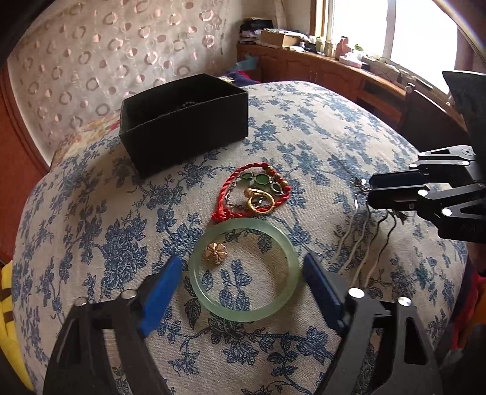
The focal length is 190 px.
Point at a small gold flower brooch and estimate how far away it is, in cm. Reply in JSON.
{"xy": [215, 252], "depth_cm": 12.2}
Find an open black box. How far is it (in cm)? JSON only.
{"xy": [185, 121], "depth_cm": 15.2}
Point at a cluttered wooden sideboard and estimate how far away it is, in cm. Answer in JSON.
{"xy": [319, 64], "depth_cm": 101.0}
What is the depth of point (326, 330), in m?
0.09
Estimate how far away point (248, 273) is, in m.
0.12
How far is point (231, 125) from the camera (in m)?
0.18
